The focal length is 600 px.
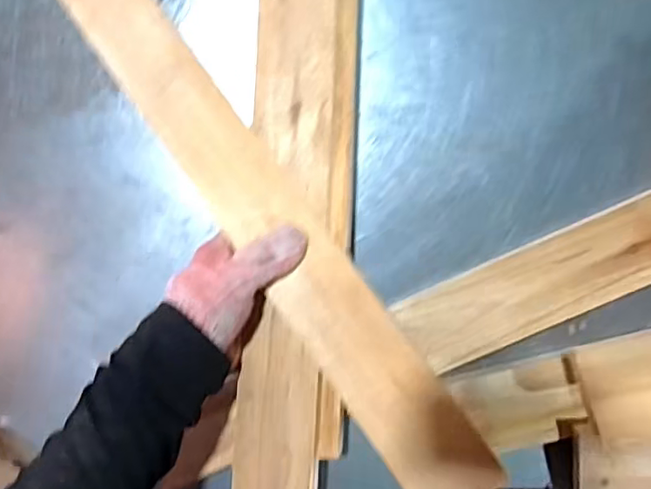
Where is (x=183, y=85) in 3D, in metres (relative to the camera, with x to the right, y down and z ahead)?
(-0.102, -0.113, 0.418)

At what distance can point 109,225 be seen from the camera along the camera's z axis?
1.535 ft

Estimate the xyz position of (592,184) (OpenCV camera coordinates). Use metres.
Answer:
(0.194, -0.045, 0.464)

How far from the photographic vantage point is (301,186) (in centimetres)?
41.0

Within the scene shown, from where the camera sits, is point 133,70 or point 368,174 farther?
point 368,174

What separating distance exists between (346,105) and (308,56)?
43mm

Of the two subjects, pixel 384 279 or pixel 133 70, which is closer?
pixel 133 70

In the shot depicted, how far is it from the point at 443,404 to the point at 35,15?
42.0 cm

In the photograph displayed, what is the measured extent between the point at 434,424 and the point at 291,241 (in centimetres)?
14.3

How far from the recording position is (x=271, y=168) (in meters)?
0.411

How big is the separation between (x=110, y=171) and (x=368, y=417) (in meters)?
0.270

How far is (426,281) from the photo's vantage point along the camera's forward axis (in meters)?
0.469

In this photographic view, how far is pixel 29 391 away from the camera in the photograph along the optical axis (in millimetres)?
473

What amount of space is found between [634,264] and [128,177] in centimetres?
38.1

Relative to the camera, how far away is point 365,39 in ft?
1.490

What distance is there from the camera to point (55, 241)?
472 mm

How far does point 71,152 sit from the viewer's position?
46.5 centimetres

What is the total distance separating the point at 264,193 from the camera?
0.407 m

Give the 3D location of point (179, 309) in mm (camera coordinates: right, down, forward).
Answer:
(-93, 41, 372)

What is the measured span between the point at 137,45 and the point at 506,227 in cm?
30.2
